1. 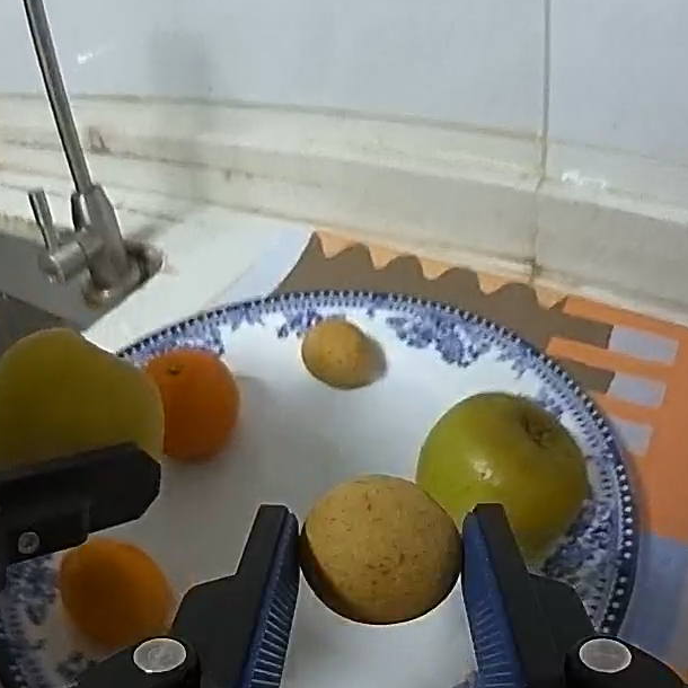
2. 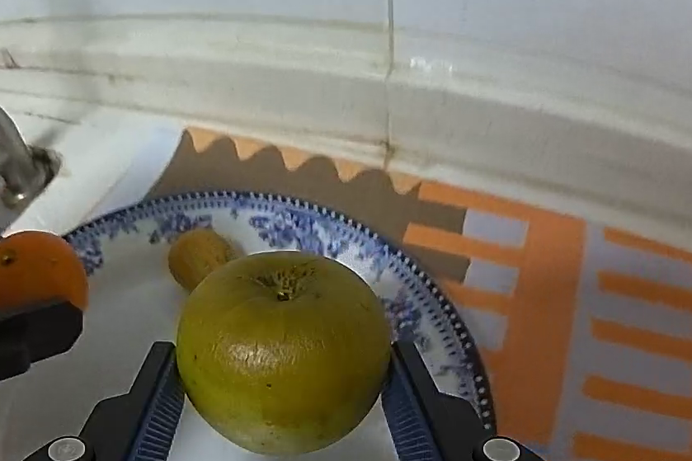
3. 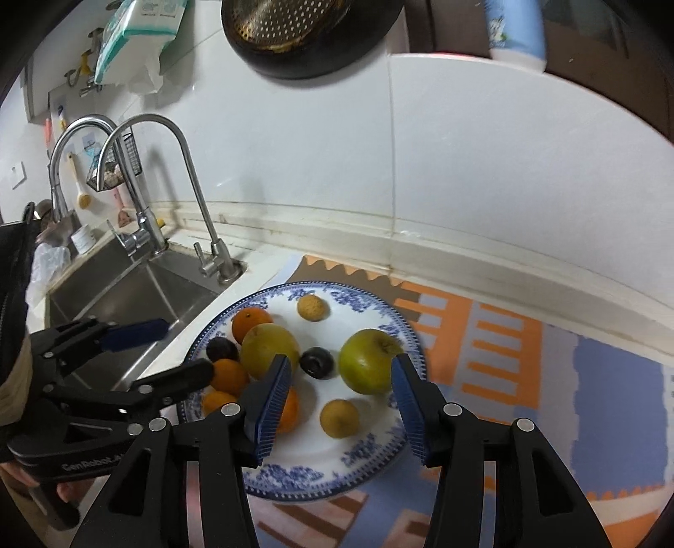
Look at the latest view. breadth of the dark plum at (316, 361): 2.8 centimeters
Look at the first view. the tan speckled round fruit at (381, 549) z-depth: 10.5 centimeters
